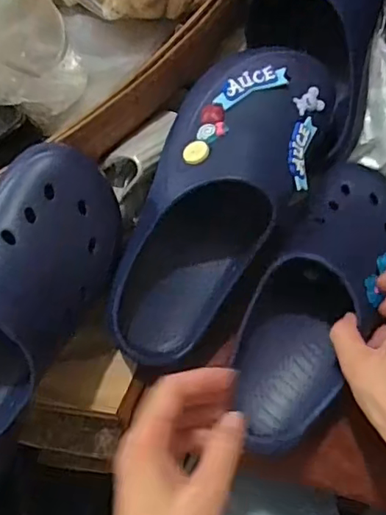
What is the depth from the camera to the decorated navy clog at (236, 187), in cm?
46.9
